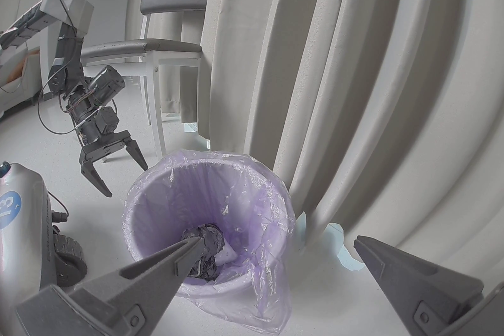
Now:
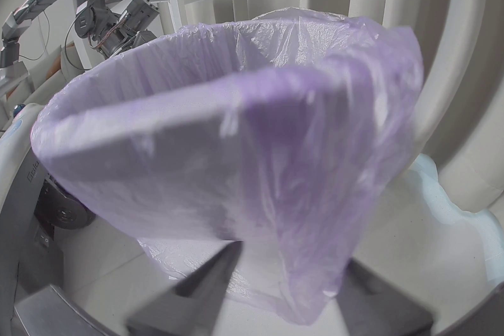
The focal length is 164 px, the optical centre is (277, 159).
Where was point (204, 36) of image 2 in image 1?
[188, 169]
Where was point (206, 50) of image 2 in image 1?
[191, 179]
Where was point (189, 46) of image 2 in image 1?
[179, 177]
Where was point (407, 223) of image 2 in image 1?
[321, 273]
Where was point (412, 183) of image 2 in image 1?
[327, 243]
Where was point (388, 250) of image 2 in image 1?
[306, 291]
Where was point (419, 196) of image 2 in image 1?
[332, 252]
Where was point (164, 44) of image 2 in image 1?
[165, 177]
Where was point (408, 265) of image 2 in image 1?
[321, 300]
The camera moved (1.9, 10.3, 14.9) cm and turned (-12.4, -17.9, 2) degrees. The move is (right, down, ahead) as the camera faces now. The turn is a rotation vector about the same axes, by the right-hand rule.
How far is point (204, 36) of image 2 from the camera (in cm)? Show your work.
Same point in image 1: (188, 169)
Lens distortion: too large to triangulate
Depth ≈ 15.6 cm
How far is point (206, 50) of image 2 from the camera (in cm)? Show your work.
Same point in image 1: (191, 179)
Lens distortion: too large to triangulate
Depth ≈ 16.3 cm
